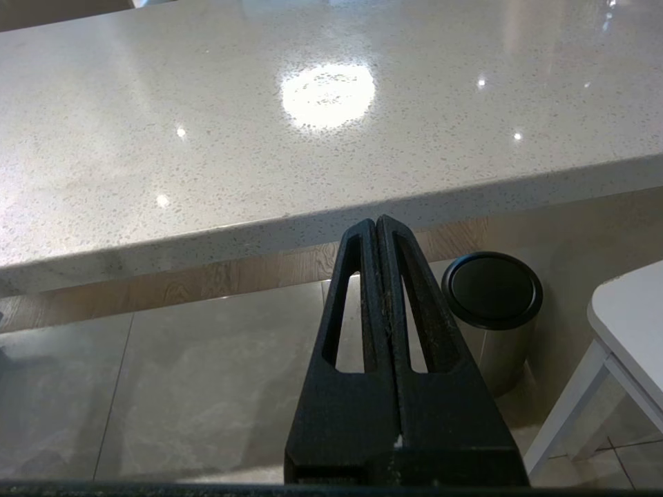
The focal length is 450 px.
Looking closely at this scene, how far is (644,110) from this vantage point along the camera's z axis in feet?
1.263

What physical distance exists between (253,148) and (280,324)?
2.887 ft

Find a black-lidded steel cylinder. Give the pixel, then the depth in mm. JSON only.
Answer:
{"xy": [492, 289], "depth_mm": 895}

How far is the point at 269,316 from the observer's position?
1.273 metres

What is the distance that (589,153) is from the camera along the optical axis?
0.356 m

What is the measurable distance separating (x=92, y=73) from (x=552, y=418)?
748 millimetres

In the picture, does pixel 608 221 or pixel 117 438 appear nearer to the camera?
pixel 608 221

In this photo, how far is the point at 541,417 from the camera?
0.982 m

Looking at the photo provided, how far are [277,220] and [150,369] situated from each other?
1031mm

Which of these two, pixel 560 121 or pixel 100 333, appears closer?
pixel 560 121

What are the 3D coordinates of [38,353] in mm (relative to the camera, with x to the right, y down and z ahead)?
(-847, 305, 1298)

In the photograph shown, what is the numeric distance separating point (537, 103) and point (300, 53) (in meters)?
0.293

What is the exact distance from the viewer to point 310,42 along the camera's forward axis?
1.884 ft

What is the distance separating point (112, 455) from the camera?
1.073m

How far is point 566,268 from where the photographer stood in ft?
2.700

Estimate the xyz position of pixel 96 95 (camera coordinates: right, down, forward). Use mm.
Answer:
(-292, -190, 558)

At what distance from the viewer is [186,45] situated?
0.627 m

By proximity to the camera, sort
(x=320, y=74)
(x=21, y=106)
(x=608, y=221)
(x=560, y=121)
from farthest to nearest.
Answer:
(x=608, y=221)
(x=21, y=106)
(x=320, y=74)
(x=560, y=121)
